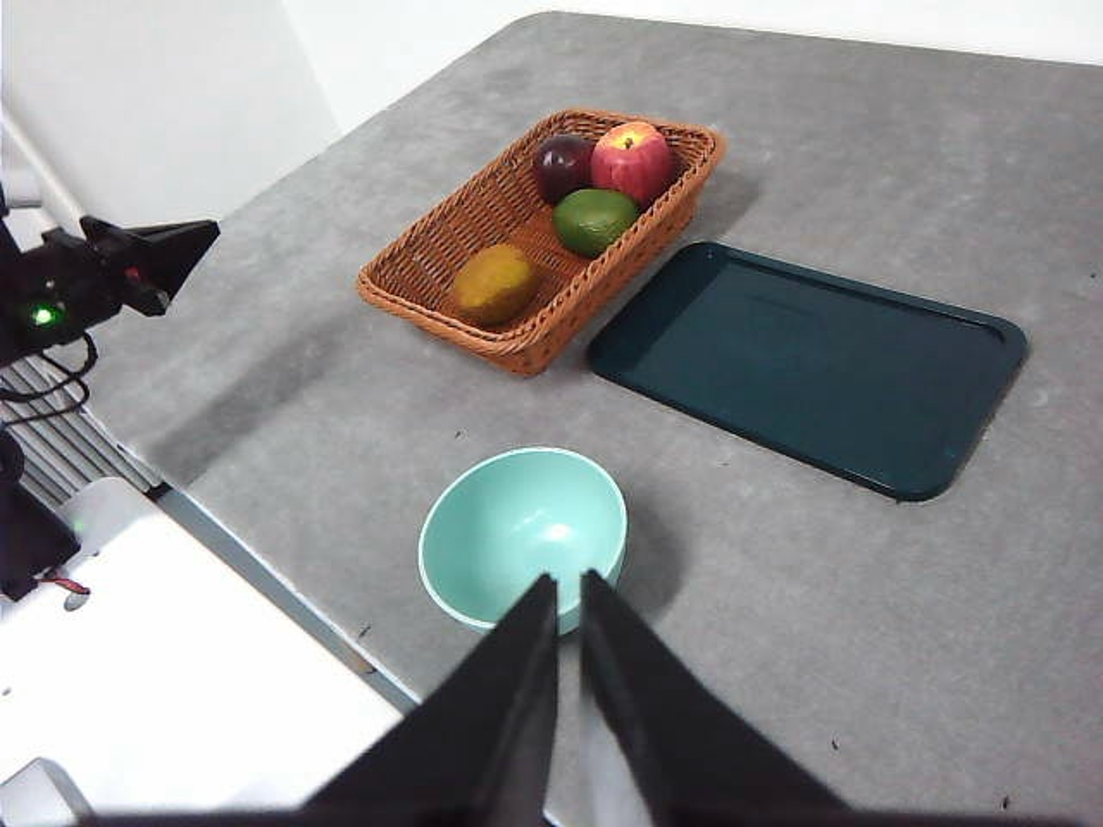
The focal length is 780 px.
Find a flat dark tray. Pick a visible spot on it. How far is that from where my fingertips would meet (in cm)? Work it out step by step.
Where the fingertips would meet: pixel (571, 597), depth: about 12.3 cm
Flat dark tray: pixel (809, 364), depth: about 53.8 cm
Ahead = object depth - fingertip depth = 53.8 - 12.3 = 41.5 cm
Right of the fingertips: about 16.7 cm
Down from the fingertips: about -6.2 cm
Distance = sqrt(ahead^2 + right^2 + down^2) = sqrt(41.5^2 + 16.7^2 + (-6.2)^2) = 45.2 cm
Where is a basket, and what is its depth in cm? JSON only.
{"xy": [543, 233], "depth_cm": 70.0}
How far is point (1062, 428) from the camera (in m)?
0.465
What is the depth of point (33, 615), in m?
0.542
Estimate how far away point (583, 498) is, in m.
0.474
